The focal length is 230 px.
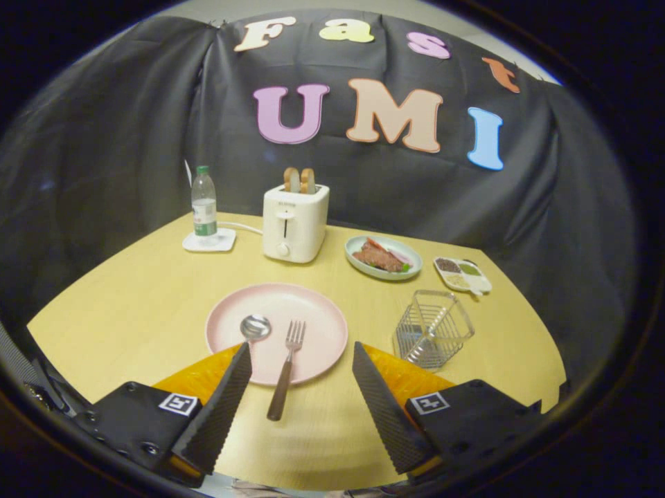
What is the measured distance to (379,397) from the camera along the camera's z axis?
83 millimetres

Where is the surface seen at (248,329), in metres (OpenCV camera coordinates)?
(-0.120, 0.134, 0.292)

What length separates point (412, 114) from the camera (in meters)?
0.665

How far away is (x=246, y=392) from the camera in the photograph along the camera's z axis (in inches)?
8.03

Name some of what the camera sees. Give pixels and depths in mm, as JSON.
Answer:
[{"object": "table", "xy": [138, 312], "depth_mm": 273}]

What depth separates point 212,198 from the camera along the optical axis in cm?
48.1

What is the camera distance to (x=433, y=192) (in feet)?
2.600

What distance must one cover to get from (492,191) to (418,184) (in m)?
0.344

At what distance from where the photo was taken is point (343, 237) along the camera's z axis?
2.251 ft

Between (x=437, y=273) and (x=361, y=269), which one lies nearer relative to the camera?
(x=361, y=269)

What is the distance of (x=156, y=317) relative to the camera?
10.95 inches

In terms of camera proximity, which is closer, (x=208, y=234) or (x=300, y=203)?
(x=300, y=203)

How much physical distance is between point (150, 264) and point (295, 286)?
0.362 m

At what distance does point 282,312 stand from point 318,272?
16.4 cm

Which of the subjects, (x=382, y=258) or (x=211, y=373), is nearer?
(x=211, y=373)

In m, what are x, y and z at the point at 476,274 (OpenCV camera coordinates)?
(0.407, 0.077, 0.543)

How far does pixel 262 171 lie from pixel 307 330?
0.751 m

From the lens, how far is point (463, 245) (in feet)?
2.824
